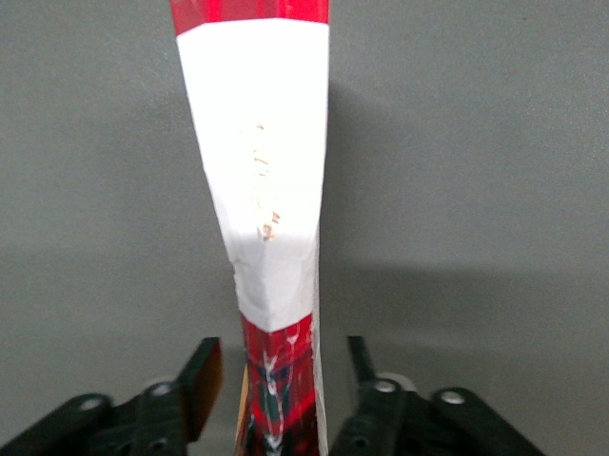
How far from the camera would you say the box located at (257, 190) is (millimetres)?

roughly 82 mm

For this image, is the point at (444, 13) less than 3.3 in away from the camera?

no

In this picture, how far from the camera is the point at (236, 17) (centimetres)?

roughly 8.0 cm

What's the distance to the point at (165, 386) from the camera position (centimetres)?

roughly 11.4 cm

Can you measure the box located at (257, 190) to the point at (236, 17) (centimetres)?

roughly 3.8 cm

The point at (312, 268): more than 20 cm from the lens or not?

no

